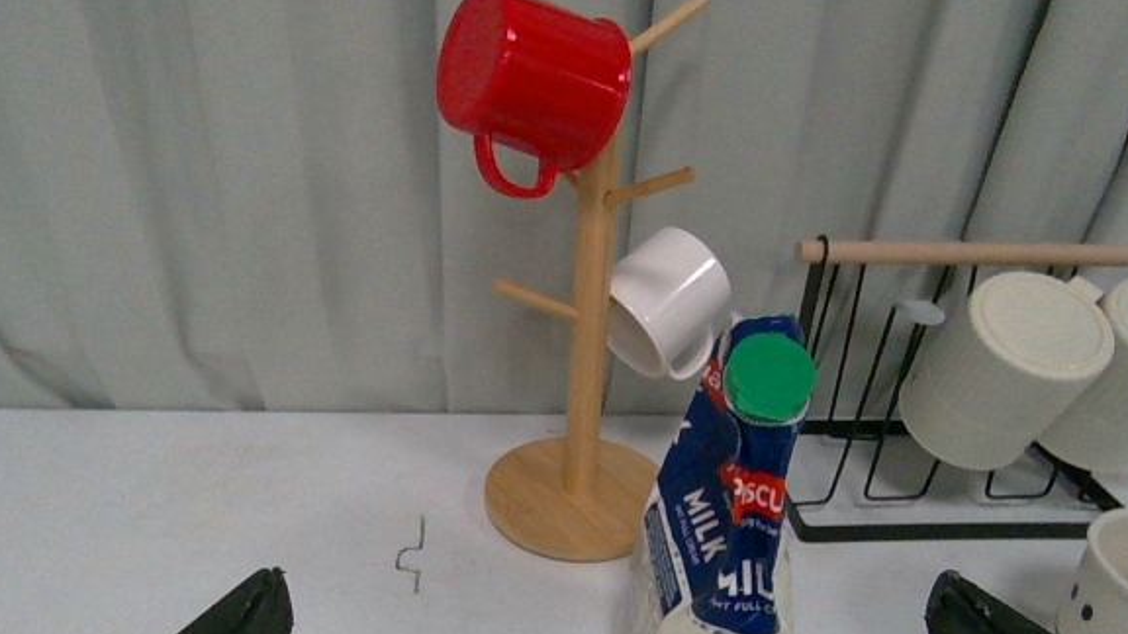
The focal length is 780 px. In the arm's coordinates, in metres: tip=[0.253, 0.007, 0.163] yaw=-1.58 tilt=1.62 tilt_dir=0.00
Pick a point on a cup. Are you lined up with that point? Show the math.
Cup: at (668, 288)
Where the gripper would land if it went straight down: below the image
Offset right in the image ~ 0.079 m
Offset up in the image ~ 0.360 m
Image right, in the arm's axes = (cos(yaw), sin(yaw)) = (cos(-1.58), sin(-1.58)) = (-0.009, -1.000)
Image up, in the arm's axes = (-sin(yaw), cos(yaw)) = (1.000, -0.009)
Move = offset right * image right + offset up * image up = 0.079 * (-0.009, -1.000) + 0.360 * (1.000, -0.009) = (0.359, -0.082) m
Goal = tip + move = (0.253, 0.007) + (0.359, -0.082) = (0.612, -0.075) m
Distance to move = sqrt(0.359**2 + (-0.082)**2) = 0.368 m
Lined up (within 0.02 m)? 0.368 >= 0.02, so no
